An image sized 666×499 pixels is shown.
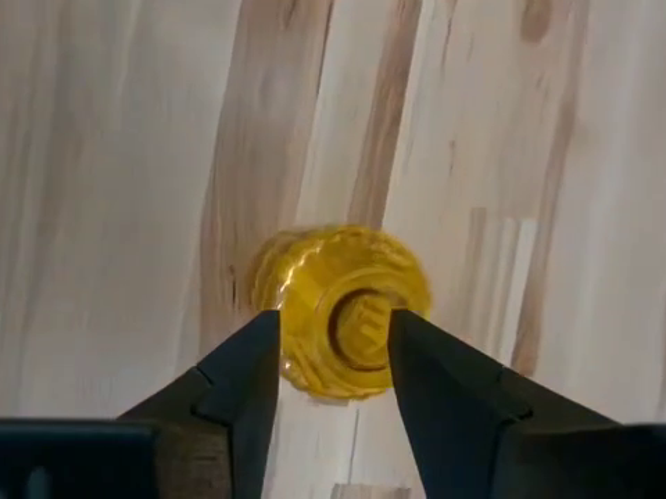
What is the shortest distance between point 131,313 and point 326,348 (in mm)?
117

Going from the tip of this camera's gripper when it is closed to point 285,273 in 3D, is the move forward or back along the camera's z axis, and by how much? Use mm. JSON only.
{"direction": "forward", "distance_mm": 33}

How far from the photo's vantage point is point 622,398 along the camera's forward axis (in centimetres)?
27.5

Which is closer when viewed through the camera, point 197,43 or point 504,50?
point 197,43

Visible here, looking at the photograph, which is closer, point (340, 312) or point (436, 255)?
point (340, 312)

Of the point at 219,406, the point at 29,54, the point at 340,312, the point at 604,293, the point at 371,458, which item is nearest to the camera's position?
the point at 219,406

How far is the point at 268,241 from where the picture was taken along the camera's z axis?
21.8 cm

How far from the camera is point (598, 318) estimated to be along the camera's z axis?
0.27 meters

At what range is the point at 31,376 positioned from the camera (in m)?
0.19

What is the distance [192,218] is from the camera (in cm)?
20.8

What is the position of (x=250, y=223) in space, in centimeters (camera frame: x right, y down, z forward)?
(-4.0, -1.2, 21.5)

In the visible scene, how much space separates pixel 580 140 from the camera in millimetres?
261

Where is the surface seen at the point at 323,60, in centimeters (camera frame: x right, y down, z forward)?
(-0.5, -9.3, 22.2)

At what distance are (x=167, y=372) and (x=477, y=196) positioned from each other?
18.2cm

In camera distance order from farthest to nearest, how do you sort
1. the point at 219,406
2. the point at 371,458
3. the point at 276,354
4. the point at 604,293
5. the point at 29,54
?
the point at 604,293
the point at 371,458
the point at 29,54
the point at 276,354
the point at 219,406

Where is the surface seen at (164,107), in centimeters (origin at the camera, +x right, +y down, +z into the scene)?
(-7.8, -6.6, 20.3)

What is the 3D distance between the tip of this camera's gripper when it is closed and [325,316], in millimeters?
20

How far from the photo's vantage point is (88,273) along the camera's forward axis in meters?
0.20

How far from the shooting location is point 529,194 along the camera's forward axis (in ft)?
0.83

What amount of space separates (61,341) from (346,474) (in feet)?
0.51

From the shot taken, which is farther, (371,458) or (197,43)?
(371,458)

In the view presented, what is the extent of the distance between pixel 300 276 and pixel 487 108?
0.16 meters

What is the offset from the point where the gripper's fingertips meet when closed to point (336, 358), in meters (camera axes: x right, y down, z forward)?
(-0.001, 0.012, 0.021)

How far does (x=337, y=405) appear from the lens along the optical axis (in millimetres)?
230

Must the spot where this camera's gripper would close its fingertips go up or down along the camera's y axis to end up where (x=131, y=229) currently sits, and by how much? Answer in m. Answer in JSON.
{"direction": "up", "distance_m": 0.029}

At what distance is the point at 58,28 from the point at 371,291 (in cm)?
18.2

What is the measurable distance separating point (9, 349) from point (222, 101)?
5.87 inches
